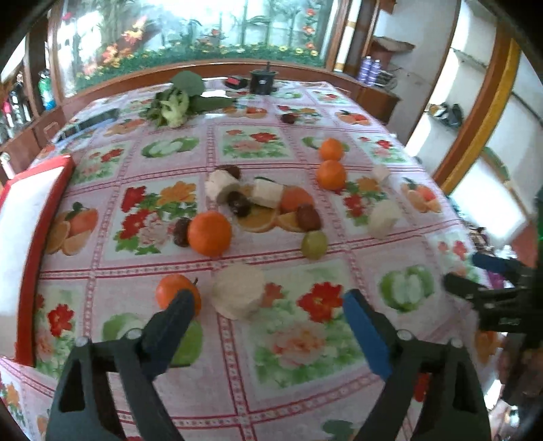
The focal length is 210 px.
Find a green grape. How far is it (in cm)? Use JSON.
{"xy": [314, 244], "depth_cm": 16.8}
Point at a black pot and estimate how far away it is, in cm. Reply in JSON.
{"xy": [263, 81], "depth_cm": 39.7}
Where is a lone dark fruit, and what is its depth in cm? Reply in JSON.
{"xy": [288, 118], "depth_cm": 32.5}
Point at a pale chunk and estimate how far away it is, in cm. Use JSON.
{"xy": [238, 292], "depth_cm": 12.6}
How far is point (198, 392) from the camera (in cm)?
10.4
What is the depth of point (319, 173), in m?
0.227
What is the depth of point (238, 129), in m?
0.297
